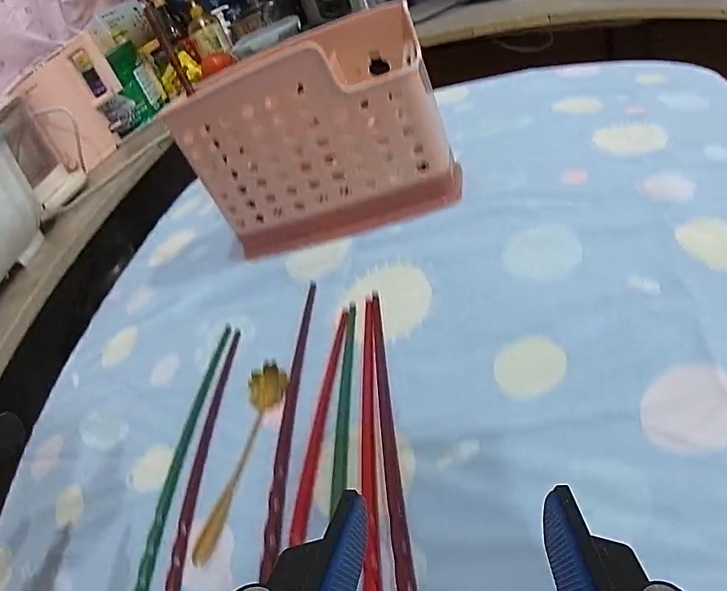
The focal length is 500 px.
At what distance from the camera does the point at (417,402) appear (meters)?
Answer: 0.233m
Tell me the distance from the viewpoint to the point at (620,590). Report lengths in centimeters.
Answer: 6.6cm
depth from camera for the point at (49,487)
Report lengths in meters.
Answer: 0.314m
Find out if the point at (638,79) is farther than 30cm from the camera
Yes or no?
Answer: Yes
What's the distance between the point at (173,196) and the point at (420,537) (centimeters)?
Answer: 80.2cm
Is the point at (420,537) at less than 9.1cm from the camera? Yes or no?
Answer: No
